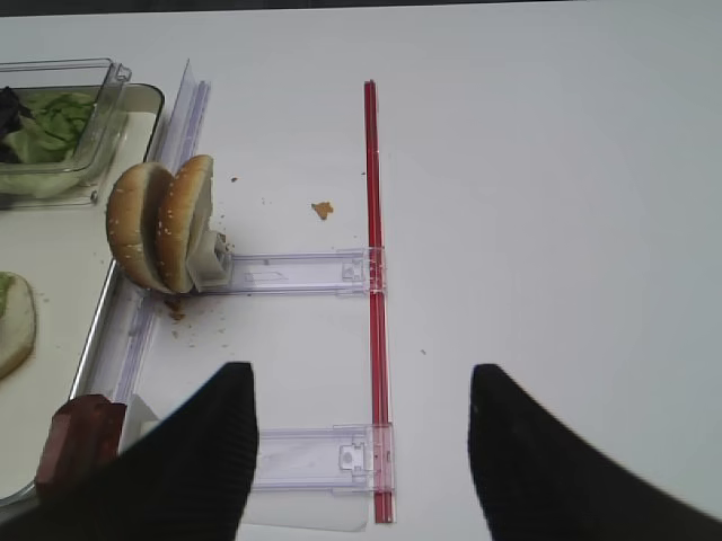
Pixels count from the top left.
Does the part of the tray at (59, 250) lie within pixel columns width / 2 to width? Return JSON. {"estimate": "no"}
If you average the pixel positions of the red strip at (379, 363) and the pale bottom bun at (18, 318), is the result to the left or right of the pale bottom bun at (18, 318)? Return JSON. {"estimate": "right"}
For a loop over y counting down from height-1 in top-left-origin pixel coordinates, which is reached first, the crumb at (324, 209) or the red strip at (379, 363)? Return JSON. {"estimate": "the red strip"}
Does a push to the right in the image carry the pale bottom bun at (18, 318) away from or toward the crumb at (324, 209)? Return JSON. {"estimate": "toward"}
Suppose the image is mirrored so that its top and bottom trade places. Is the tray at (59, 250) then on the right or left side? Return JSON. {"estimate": "left"}
